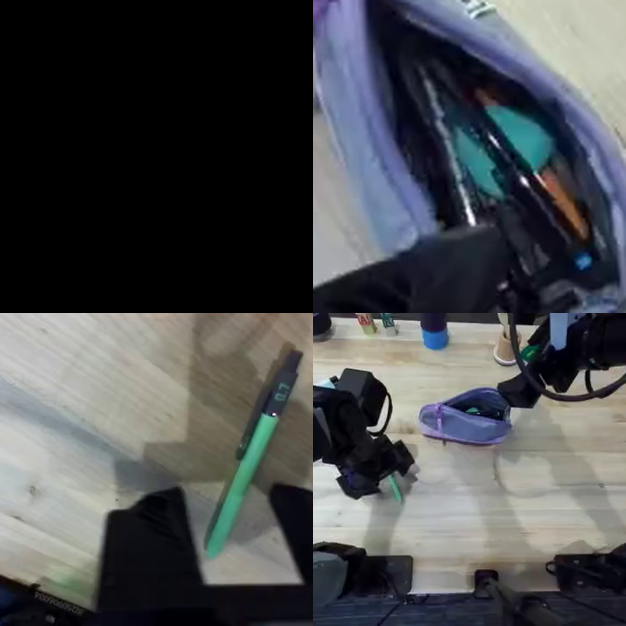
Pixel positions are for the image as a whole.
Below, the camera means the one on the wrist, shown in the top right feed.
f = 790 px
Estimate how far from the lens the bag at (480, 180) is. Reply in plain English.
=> From the lens, the bag at (480, 180) is about 14.2 inches away.
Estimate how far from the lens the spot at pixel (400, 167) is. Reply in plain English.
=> From the lens, the spot at pixel (400, 167) is about 12.0 inches away.
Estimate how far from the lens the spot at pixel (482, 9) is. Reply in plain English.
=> From the lens, the spot at pixel (482, 9) is about 13.4 inches away.
